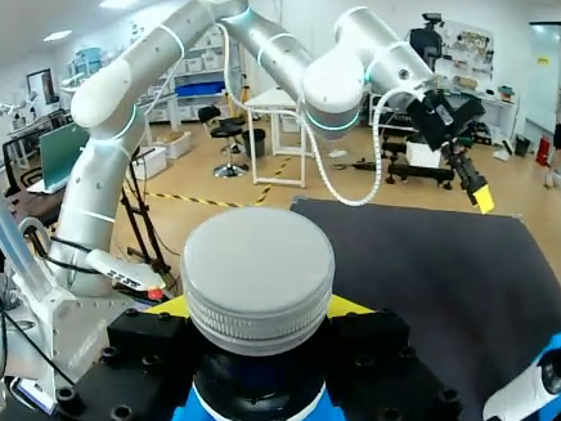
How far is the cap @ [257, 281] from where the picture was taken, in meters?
approx. 0.071 m

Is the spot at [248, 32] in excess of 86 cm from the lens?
no

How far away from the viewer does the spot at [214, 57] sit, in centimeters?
approx. 356.8 cm

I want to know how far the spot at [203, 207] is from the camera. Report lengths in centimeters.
approx. 208.1 cm

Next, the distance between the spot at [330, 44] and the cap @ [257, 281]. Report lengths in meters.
approx. 4.268 m

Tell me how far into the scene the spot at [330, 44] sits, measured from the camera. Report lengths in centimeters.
approx. 346.4 cm

